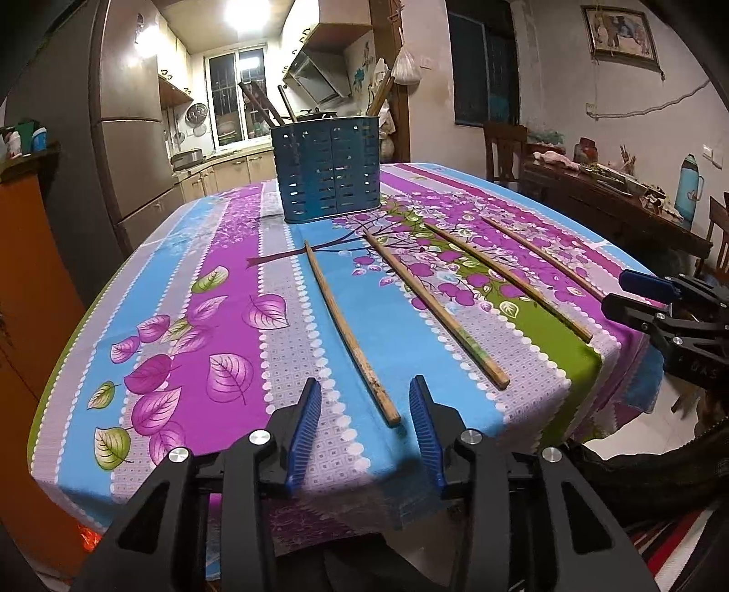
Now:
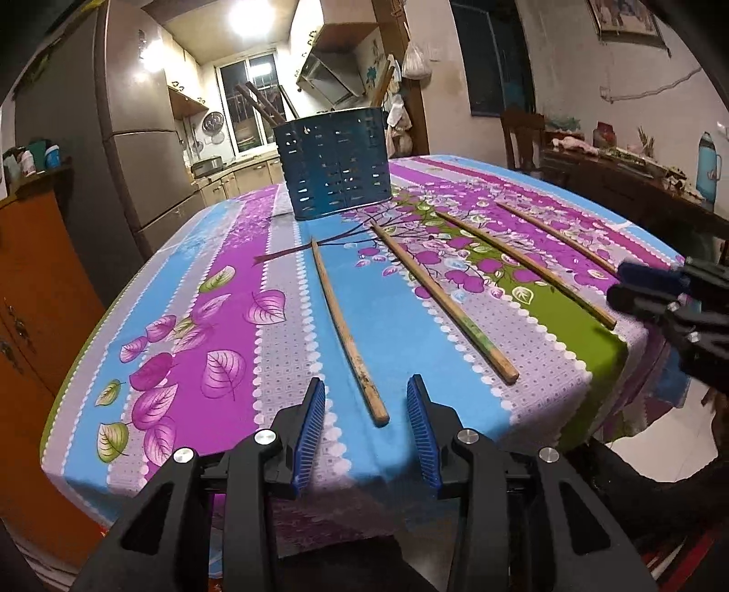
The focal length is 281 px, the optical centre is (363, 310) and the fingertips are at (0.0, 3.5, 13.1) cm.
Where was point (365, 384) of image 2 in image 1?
[377, 389]
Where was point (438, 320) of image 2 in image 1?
[435, 330]
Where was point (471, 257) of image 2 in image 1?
[461, 271]
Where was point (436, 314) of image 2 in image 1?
[433, 325]
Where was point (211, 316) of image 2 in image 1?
[208, 318]
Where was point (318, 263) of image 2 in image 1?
[315, 270]
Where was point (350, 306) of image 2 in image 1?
[352, 314]
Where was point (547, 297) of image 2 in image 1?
[531, 311]
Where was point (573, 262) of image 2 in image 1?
[554, 280]
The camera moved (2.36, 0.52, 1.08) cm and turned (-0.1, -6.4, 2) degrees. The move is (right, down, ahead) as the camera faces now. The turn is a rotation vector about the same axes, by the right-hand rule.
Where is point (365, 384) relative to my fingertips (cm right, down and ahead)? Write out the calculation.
In image 1: (377, 389)
Lens distortion: small
With the camera's turn undone = (377, 389) rotated by (0.1, 6.4, -2) degrees = (412, 388)
Parallax in x = 412 − 365 = 47 px
Pixels from centre = 412 − 363 = 49 px
Depth = (focal length × move right − pixels from centre × move ahead) ÷ parallax = (281 × 2.36 − 49 × 1.08) ÷ 47 = (663.16 − 52.92) ÷ 47 = 610.24 ÷ 47 = 13.0 cm
Right of the camera = (x − centre x) × depth ÷ focal length = (365 − 363) × 13.0 ÷ 281 = 0.1 cm
Down from the camera = (y − centre y) × depth ÷ focal length = (384 − 310) × 13.0 ÷ 281 = 3.4 cm
From the fingertips = (right, down, depth) − fingertips = (0.1, 3.4, 13.0) − (0.0, 3.5, 13.1) = (0.1, -0.1, -0.1) cm
Between the fingers? yes
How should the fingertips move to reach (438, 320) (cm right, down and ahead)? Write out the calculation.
In image 1: (435, 330)
Lens distortion: small
With the camera's turn undone = (435, 330) rotated by (0.1, 6.4, -2) degrees = (470, 327)
Parallax in x = 470 − 438 = 32 px
Pixels from centre = 470 − 363 = 107 px
Depth = (focal length × move right − pixels from centre × move ahead) ÷ parallax = (281 × 2.36 − 107 × 1.08) ÷ 32 = (663.16 − 115.56) ÷ 32 = 547.6 ÷ 32 = 17.1 cm
Right of the camera = (x − centre x) × depth ÷ focal length = (438 − 363) × 17.1 ÷ 281 = 4.6 cm
Down from the camera = (y − centre y) × depth ÷ focal length = (320 − 310) × 17.1 ÷ 281 = 0.6 cm
From the fingertips = (right, down, depth) − fingertips = (4.6, 0.6, 17.1) − (0.0, 3.5, 13.1) = (4.6, -2.9, 4.0) cm
Between the fingers? no
